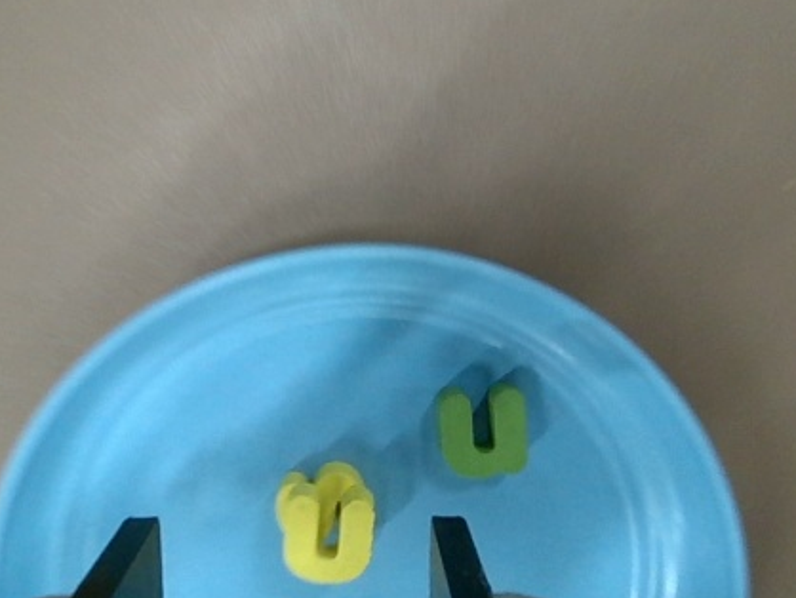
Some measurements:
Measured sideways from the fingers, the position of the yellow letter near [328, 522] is 0.7 cm right.
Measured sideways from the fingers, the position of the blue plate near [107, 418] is 5.0 cm left.
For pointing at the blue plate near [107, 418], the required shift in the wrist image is up.
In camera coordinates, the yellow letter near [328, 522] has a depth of 19.5 cm.
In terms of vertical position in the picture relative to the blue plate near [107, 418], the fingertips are further down.
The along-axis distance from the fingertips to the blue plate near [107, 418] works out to 2.8 cm.
